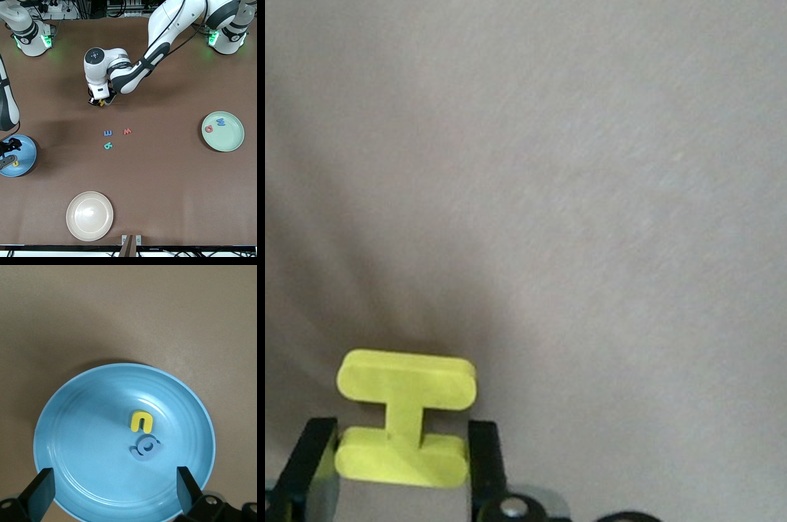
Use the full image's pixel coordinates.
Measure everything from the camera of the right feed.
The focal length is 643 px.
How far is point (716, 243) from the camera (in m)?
0.155
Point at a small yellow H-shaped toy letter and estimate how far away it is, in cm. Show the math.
Position in the image: (403, 417)
Edge pixels: (397, 484), (409, 355)
Size in pixels = sqrt((409 - 397)^2 + (484 - 355)^2) = 130 px
Real size: about 3.0 cm
Depth = focal length * real size / size in pixels = 643 * 3.0 / 130 = 14.8 cm
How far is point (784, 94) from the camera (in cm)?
14.7
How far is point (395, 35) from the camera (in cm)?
14.1
